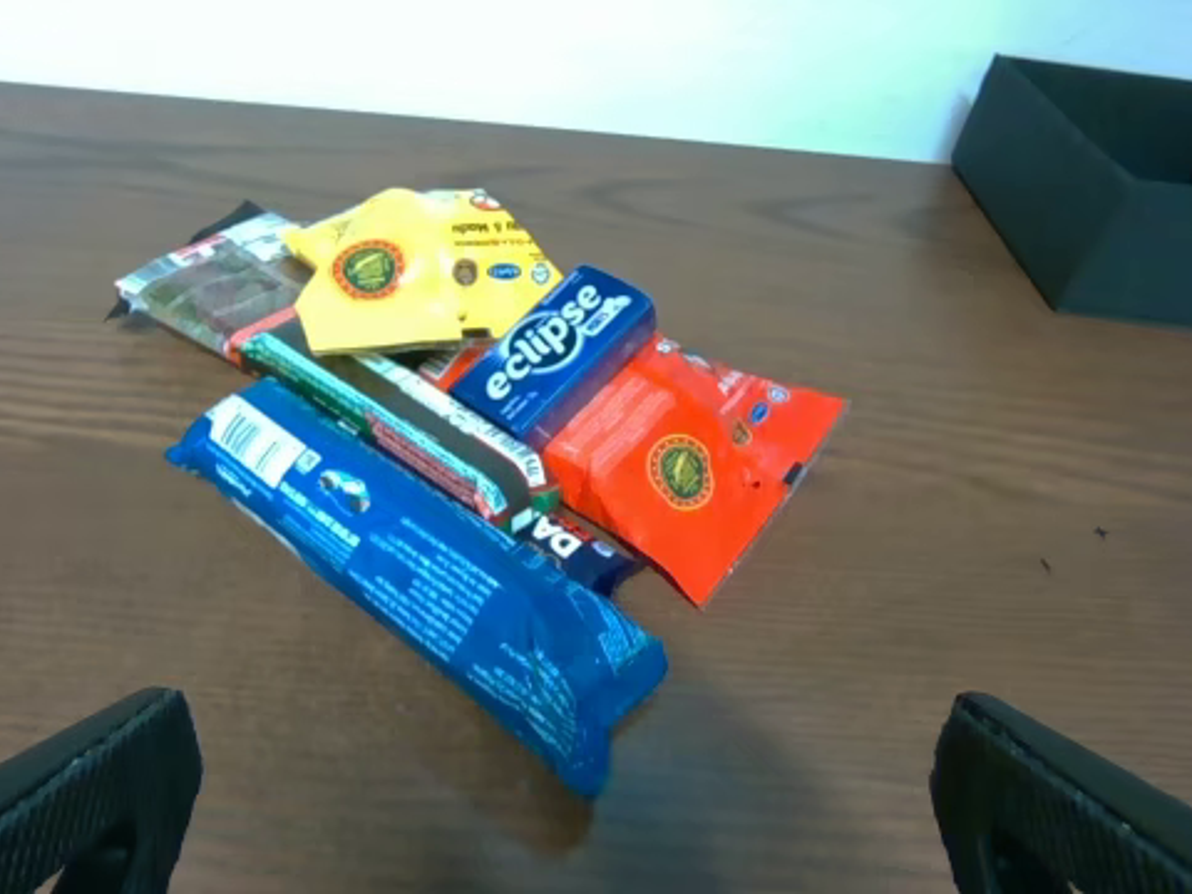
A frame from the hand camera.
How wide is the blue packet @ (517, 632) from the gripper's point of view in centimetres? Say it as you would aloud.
four centimetres
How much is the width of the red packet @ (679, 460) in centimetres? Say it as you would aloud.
eight centimetres
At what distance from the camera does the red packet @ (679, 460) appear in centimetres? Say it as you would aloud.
twenty-nine centimetres
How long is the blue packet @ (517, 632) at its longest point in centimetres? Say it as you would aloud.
seventeen centimetres
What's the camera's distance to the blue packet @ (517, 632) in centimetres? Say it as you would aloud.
twenty-three centimetres
